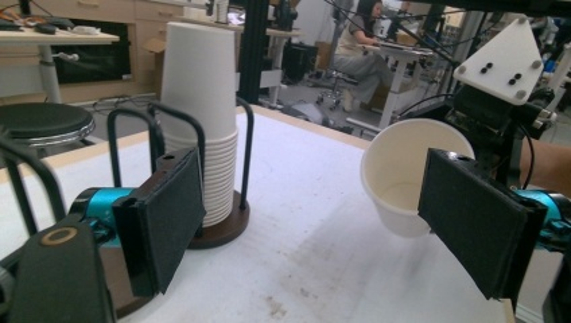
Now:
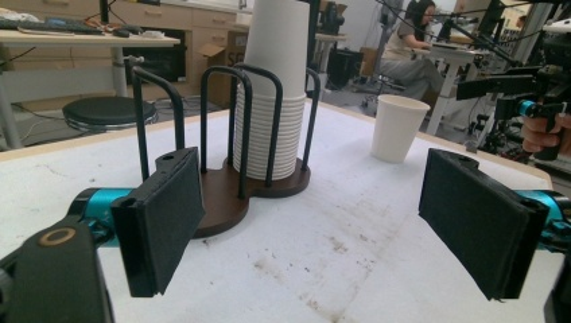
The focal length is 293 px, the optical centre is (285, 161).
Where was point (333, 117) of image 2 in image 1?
[280, 131]
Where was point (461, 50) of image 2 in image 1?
[407, 50]
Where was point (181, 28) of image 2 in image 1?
[122, 22]
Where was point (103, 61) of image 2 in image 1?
[26, 59]
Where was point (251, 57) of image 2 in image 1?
[167, 95]
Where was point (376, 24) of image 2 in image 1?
[329, 19]
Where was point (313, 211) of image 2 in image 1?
[250, 263]
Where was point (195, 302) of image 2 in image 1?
out of view
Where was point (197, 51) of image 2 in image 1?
[142, 47]
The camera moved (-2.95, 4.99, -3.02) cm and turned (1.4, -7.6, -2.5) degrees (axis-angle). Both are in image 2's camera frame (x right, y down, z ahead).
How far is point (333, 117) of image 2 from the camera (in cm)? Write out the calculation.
Same point in image 1: (280, 131)
Lens distortion: small
With the camera's turn undone = (280, 131) rotated by (-1.4, 7.6, 2.5) degrees = (320, 139)
Disparity in y = 139 - 117 = 22 px
Pixels from centre = 139 - 161 = -22 px
Depth = (focal length · move down - pixels from centre · move ahead) / disparity = (293 · 4.99 - (-22) · (-3.02)) / 22 = (1462.07 - 66.44) / 22 = 1395.63 / 22 = 63.4 cm
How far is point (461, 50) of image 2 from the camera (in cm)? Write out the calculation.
Same point in image 1: (407, 50)
Lens distortion: small
With the camera's turn undone = (407, 50) rotated by (-1.4, 7.6, 2.5) degrees = (459, 57)
Disparity in y = 57 - 50 = 7 px, too small to triangulate
Depth by eye ≈ 150.7 cm
